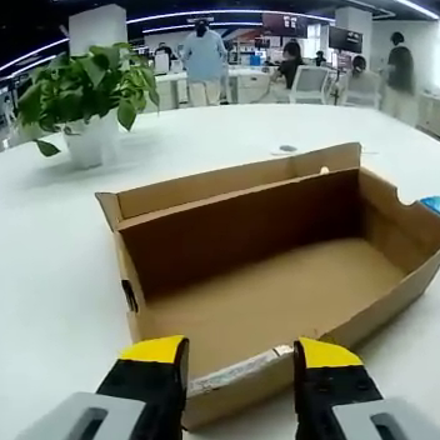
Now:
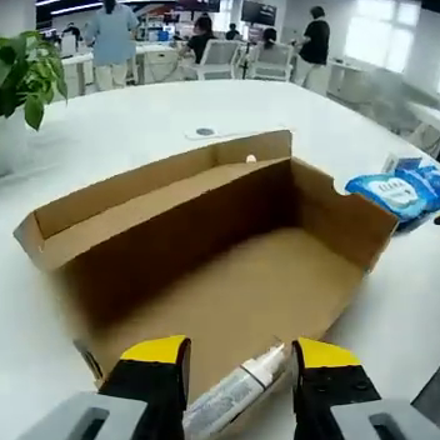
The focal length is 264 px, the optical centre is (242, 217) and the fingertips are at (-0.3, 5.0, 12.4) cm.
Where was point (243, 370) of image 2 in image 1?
[274, 353]
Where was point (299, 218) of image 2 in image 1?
[363, 229]
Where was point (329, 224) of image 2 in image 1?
[390, 236]
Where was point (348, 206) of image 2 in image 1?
[409, 217]
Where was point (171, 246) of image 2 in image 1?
[235, 234]
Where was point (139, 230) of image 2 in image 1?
[201, 212]
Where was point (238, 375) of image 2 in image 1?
[266, 357]
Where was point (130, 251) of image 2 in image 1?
[193, 232]
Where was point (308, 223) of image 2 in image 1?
[370, 234]
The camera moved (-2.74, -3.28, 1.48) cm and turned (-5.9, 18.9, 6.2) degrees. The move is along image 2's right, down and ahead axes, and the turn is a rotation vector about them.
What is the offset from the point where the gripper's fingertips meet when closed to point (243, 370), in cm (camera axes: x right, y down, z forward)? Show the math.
Same point in image 1: (274, 353)
Lens distortion: too large to triangulate
Depth by eye ≈ 17.8 cm
Right of the camera ≈ 0.1 cm
Down from the camera ≈ 11.7 cm
Offset = (right, down, depth) - fingertips = (0.1, 11.7, 17.8) - (-0.3, 5.0, 12.4) = (0.4, 6.7, 5.4) cm
Between the fingers? no
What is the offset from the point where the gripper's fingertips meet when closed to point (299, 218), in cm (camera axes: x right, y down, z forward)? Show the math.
Same point in image 1: (363, 229)
Lens distortion: too large to triangulate
Depth by eye ≈ 34.4 cm
Right of the camera ≈ 7.6 cm
Down from the camera ≈ 0.1 cm
Offset = (right, down, depth) - fingertips = (7.6, 0.1, 34.4) - (-0.3, 5.0, 12.4) = (7.9, -4.9, 22.0) cm
Between the fingers? no
